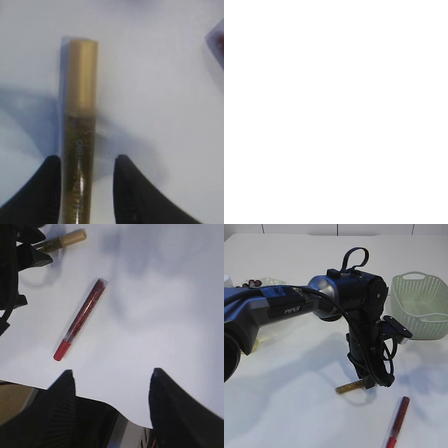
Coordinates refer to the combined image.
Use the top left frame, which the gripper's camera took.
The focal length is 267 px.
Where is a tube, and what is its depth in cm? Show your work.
Position in the image: (80, 123)
Opposite edges: (64, 140), (94, 142)
Span in the image = sqrt((94 - 64)^2 + (142 - 140)^2) = 30 px
Real span ≈ 1.4 cm
Depth = focal length * real span / span in the image = 267 * 1.4 / 30 = 12.5 cm
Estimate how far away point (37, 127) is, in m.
0.124
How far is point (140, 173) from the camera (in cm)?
10.0
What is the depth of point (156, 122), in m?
0.129
